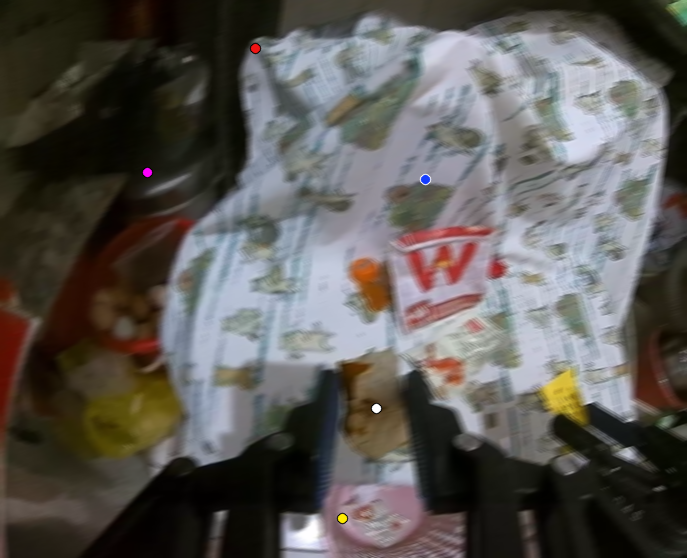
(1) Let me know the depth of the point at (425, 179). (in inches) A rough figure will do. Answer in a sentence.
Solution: In this image, the depth of the point at (425, 179) is roughly 12 inches.
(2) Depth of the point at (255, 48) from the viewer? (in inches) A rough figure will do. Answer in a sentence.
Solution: The depth of the point at (255, 48) is 15 inches.
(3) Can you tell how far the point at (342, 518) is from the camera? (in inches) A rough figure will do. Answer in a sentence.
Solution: The camera is separated from the point at (342, 518) by 18 inches.
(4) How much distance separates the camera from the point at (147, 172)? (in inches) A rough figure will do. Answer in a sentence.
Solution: The camera is separated from the point at (147, 172) by 17 inches.
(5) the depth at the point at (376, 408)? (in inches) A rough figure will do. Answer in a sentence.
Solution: The depth of the point at (376, 408) is 5 inches.
